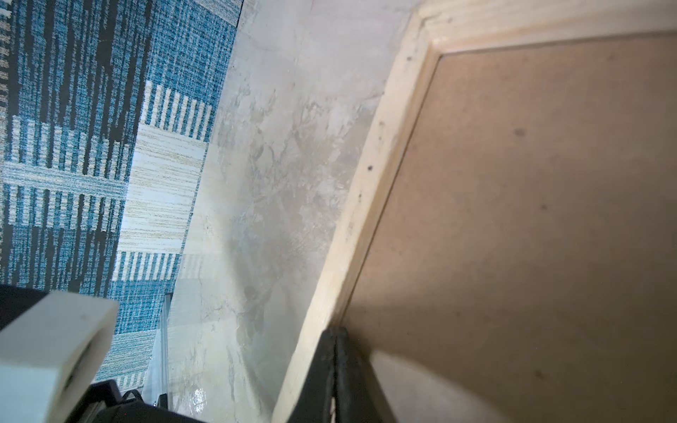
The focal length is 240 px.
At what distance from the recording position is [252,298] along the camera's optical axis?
0.652ft

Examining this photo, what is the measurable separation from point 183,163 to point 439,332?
546mm

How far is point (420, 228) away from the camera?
0.089 m

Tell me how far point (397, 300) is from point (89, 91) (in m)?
0.540

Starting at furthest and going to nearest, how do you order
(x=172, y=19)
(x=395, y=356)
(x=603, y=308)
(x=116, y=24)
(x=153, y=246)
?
(x=153, y=246)
(x=172, y=19)
(x=116, y=24)
(x=395, y=356)
(x=603, y=308)

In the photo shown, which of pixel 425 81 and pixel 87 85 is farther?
pixel 87 85

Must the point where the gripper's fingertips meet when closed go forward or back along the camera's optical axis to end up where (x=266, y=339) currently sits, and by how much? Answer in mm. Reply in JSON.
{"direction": "forward", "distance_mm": 79}

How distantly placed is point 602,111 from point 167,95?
1.796 feet

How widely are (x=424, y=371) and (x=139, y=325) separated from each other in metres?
0.736

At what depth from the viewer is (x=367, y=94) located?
0.126 m

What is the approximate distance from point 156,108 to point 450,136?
0.519 metres

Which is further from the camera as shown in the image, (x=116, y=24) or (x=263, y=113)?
(x=116, y=24)

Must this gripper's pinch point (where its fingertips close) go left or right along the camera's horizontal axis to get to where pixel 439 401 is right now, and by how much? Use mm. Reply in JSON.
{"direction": "right", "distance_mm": 35}

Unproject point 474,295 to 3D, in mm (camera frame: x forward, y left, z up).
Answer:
(74, -43, -25)

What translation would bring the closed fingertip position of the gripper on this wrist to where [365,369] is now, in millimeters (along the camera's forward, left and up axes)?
(4, -14, -11)

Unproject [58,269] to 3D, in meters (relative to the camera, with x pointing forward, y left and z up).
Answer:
(0.446, 0.522, -0.108)

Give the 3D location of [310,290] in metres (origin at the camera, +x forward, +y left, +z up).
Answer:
(0.142, 0.015, -0.046)

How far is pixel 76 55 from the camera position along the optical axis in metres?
0.352

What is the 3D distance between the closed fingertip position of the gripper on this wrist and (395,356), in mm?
24

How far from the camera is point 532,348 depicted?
6.3 cm

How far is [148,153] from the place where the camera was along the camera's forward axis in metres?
0.446

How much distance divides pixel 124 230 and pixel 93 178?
109mm

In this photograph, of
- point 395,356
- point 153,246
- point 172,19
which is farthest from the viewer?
point 153,246

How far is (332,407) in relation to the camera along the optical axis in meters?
0.071

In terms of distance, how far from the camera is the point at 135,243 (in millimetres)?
498

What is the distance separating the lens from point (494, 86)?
7.4 centimetres

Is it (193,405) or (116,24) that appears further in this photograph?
(116,24)
